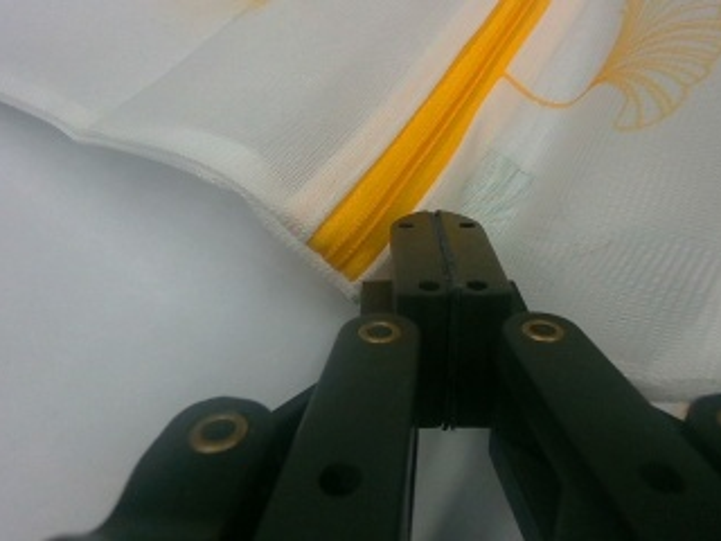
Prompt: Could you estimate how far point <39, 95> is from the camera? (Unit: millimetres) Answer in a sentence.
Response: Point <39, 95> sits 150 mm from the camera.

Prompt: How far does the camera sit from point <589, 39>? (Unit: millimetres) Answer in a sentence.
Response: Seen from the camera, point <589, 39> lies at a depth of 140 mm.

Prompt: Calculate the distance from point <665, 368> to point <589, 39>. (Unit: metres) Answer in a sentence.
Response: Between point <665, 368> and point <589, 39>, the distance is 0.10 m.

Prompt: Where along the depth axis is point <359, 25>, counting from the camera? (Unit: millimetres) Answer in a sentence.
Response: The estimated depth of point <359, 25> from the camera is 140 mm.

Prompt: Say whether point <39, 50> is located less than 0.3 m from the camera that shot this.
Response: yes

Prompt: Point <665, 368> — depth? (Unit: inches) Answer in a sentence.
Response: Point <665, 368> lies at roughly 3 in from the camera.

